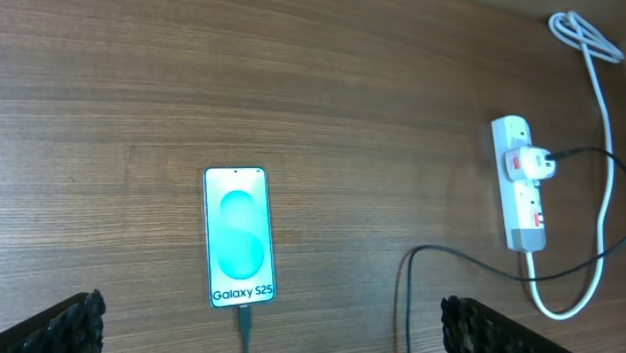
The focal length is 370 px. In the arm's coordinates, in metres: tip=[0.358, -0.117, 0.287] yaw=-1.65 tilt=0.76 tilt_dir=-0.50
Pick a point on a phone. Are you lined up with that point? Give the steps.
Phone: pixel (241, 283)
Where the gripper would land if lowered straight down: (169, 278)
Error right in the picture ≈ 0.073 m
Error up in the picture ≈ -0.005 m
Picture right, in the arm's axes = (cos(yaw), sin(yaw)) = (cos(-1.65), sin(-1.65)) = (-0.079, -0.997)
Picture up, in the arm's axes = (-sin(yaw), cos(yaw)) = (0.997, -0.079)
Move = error right × picture right + error up × picture up = 0.073 × (-0.079, -0.997) + (-0.005) × (0.997, -0.079) = (-0.011, -0.072) m
Goal = tip + move = (0.358, -0.117) + (-0.011, -0.072) = (0.347, -0.189) m
Length of the move = √((-0.011)² + (-0.072)²) = 0.073 m
Lined up (within 0.02 m)? 0.073 ≥ 0.02, so no
